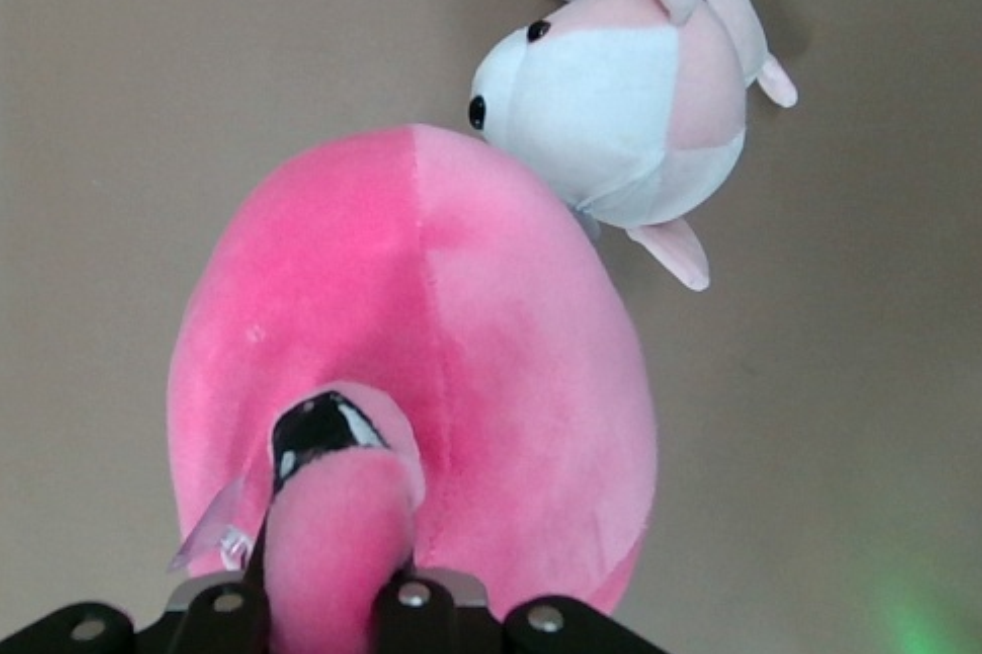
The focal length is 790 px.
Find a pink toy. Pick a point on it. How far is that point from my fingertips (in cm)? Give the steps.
Where the fingertips would meet: pixel (340, 533), depth ≈ 16.4 cm
Pink toy: pixel (401, 270), depth ≈ 16.0 cm
Forward = object depth - fingertip depth = 16.0 - 16.4 = -0.4 cm
Right of the fingertips ≈ 1.3 cm
Down from the fingertips ≈ -5.5 cm
Straight-line distance = √(forward² + right² + down²) = √((-0.4)² + 1.3² + (-5.5)²) = 5.7 cm
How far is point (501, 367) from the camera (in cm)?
16.2
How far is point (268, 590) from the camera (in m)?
0.122
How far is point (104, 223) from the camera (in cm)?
56.5
